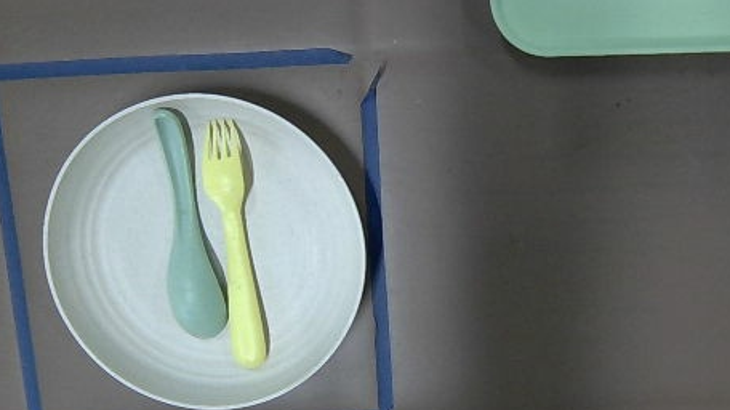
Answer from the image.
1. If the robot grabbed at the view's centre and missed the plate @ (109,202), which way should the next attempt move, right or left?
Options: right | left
left
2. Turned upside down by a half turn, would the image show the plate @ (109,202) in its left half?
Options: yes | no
no
